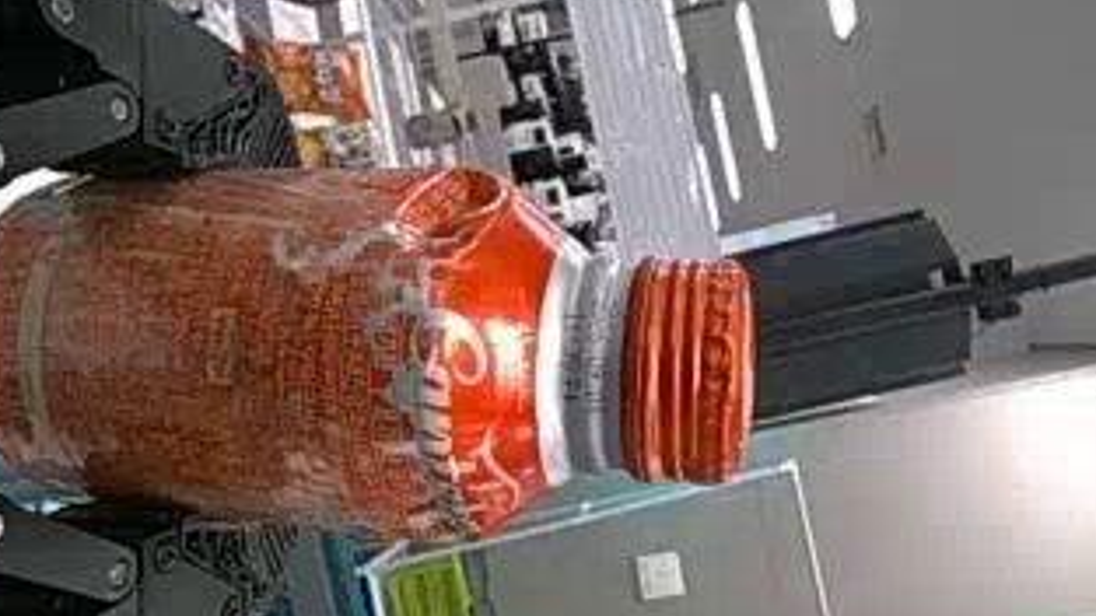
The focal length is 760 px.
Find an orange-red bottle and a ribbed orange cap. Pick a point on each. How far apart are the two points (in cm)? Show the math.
Orange-red bottle: pixel (306, 348), depth ≈ 12.3 cm
Ribbed orange cap: pixel (688, 330), depth ≈ 13.0 cm
Offset across the image ≈ 6.3 cm
Depth offset = 13.0 - 12.3 = 0.7 cm
Distance = √(offset across the image² + depth offset²) = √(6.3² + 0.7²) = 6.3 cm
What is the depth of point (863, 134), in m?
4.279
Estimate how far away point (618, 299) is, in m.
0.135
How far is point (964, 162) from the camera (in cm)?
319.5
